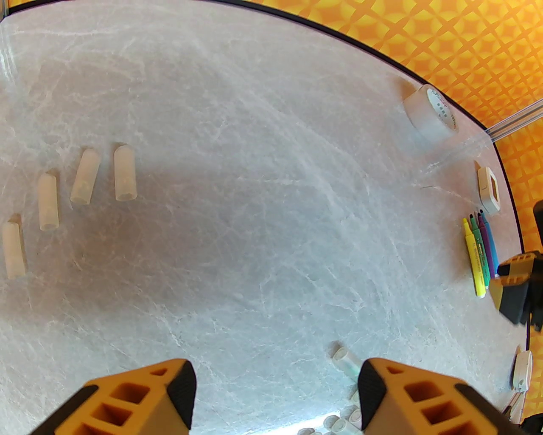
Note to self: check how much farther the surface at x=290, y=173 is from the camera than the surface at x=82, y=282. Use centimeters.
8.8 centimeters.
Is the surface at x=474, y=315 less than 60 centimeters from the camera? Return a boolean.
True
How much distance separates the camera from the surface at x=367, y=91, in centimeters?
32.9 centimeters.
